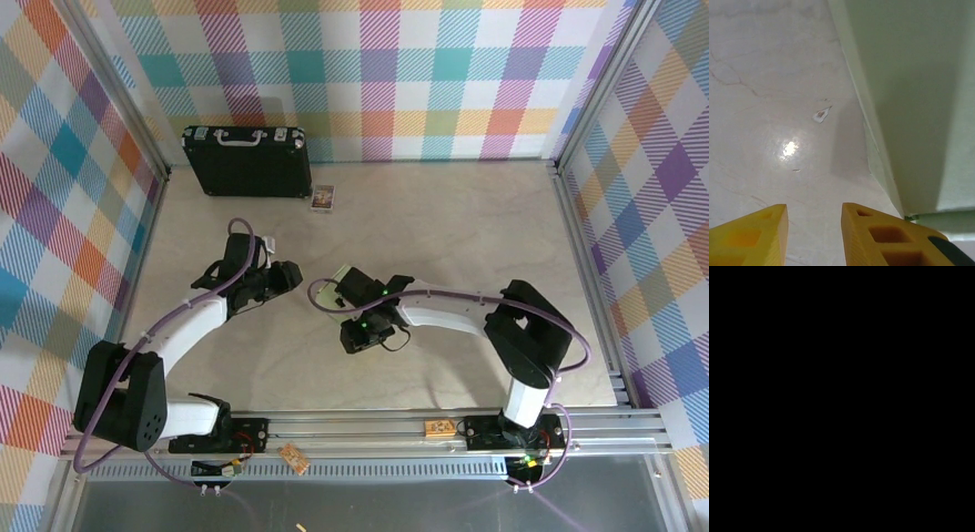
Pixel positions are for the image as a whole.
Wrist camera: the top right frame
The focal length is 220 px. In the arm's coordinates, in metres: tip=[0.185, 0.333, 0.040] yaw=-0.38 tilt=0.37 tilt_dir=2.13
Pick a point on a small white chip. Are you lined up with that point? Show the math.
Small white chip: at (821, 115)
Going straight down, the gripper lands at: (829, 185)
Error right in the picture ≈ -0.004 m
Error up in the picture ≈ 0.038 m
Picture right, in the arm's axes = (cos(yaw), sin(yaw)) = (cos(-0.38), sin(-0.38)) = (0.929, -0.371)
Picture up, in the arm's axes = (-sin(yaw), cos(yaw)) = (0.371, 0.929)
Move = error right * picture right + error up * picture up = -0.004 * (0.929, -0.371) + 0.038 * (0.371, 0.929) = (0.010, 0.037) m
New position = tip + move = (0.185, 0.333) + (0.010, 0.037) = (0.195, 0.370) m
Distance to move = sqrt(0.010^2 + 0.037^2) = 0.038 m
Lined up (within 0.02 m)? 0.038 >= 0.02, so no
